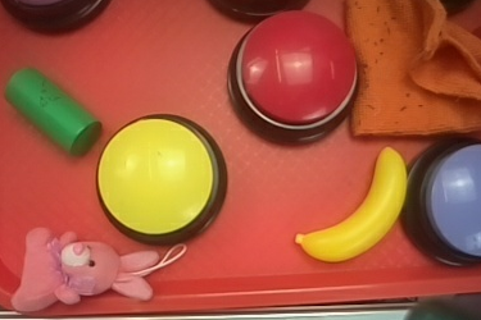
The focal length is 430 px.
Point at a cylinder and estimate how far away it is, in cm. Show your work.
Pixel: (50, 112)
Edge pixels: (11, 76), (92, 145)
Apparent size = sqrt((92 - 11)**2 + (145 - 76)**2) = 106 px
True size ~ 6.5 cm
Depth = focal length * true size / apparent size = 430 * 6.5 / 106 = 26.4 cm
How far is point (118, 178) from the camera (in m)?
0.25
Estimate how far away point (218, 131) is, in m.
0.29
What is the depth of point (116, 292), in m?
0.27
